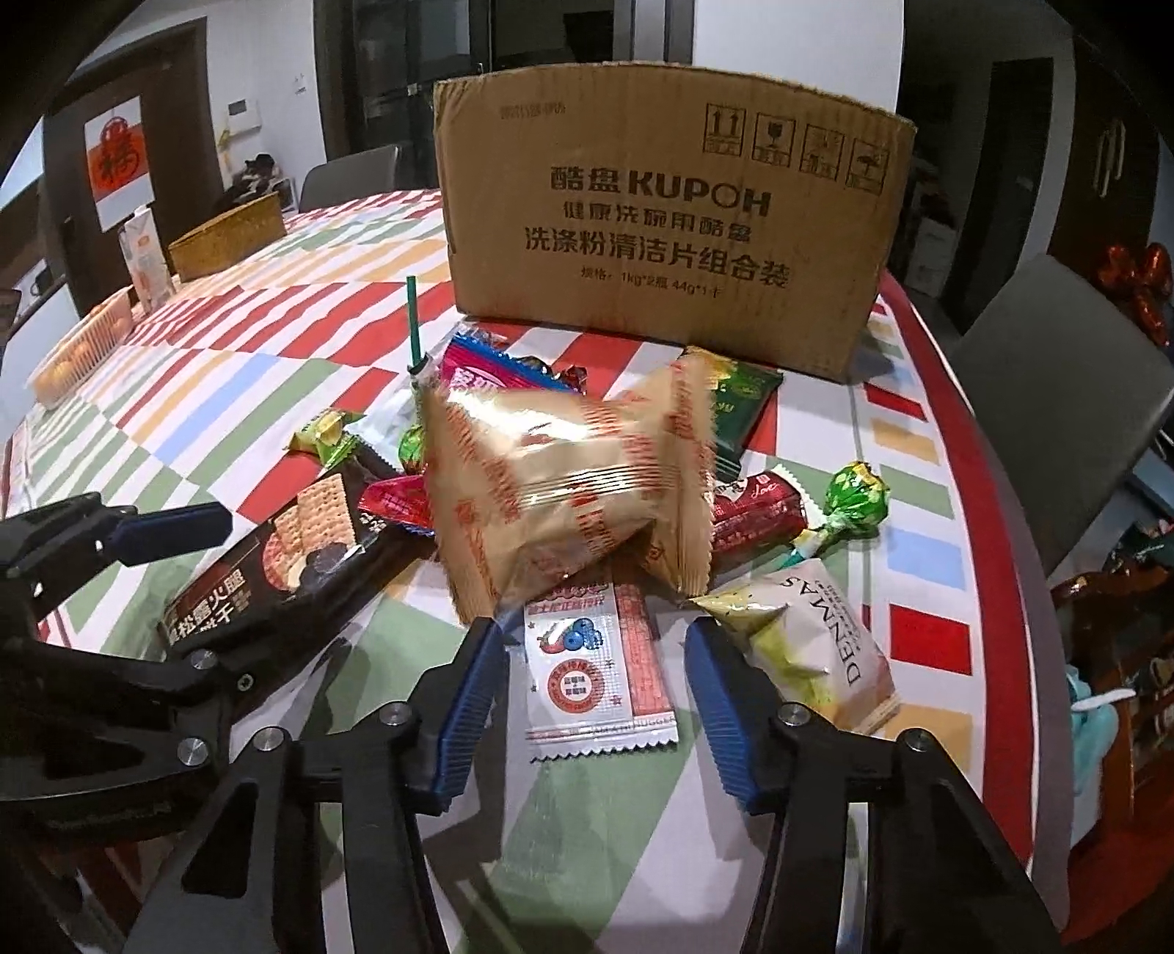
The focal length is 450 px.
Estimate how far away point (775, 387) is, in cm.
20.6
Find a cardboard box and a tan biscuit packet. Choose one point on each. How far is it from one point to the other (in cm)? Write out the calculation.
Cardboard box: at (723, 213), depth ≈ 16.7 cm
Tan biscuit packet: at (540, 481), depth ≈ 10.7 cm
Offset across the image ≈ 14.4 cm
Depth offset = 16.7 - 10.7 = 6.0 cm
Total distance = √(offset across the image² + depth offset²) = √(14.4² + 6.0²) = 15.6 cm
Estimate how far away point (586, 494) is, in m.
0.107
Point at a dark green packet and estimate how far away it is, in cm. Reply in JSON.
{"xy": [739, 385], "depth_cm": 19.4}
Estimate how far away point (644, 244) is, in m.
0.190
